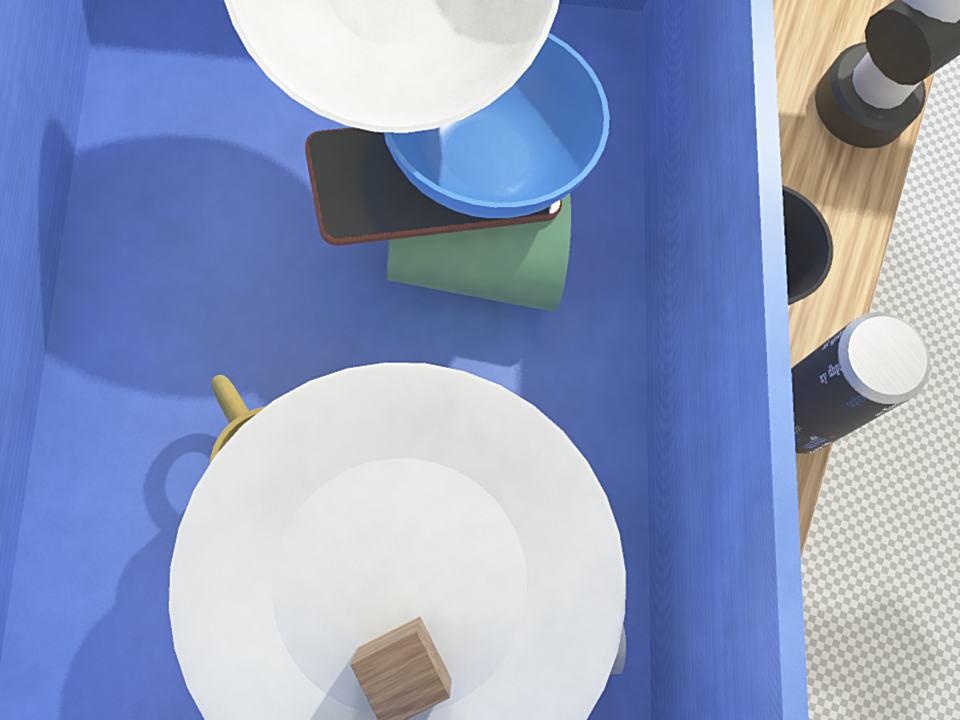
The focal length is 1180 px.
How much farther from the camera is the point at (594, 49) than the block at pixel (402, 672)?
A) 2.8 inches
B) 1.5 inches
C) 5.3 inches
D) 10.1 inches

D) 10.1 inches

What's the range from the camera to the can at pixel (856, 378)?
A) 54.1 inches
B) 25.3 inches

B) 25.3 inches

Checking: how far is the can at pixel (856, 378) from the plate at pixel (393, 545)?
A) 18.2 inches
B) 10.5 inches
C) 31.5 inches
D) 54.7 inches

B) 10.5 inches

The point at (837, 135) from the block at pixel (402, 672), distance?
A) 19.6 inches
B) 37.3 inches

A) 19.6 inches

Could you work out the distance between the point at (594, 49) and the point at (714, 457)?
A) 3.6 inches
B) 7.0 inches
C) 13.8 inches
D) 27.2 inches

C) 13.8 inches

depth from camera for the point at (714, 457)
A) 6.5 inches
B) 24.2 inches
C) 46.8 inches
D) 12.6 inches

B) 24.2 inches

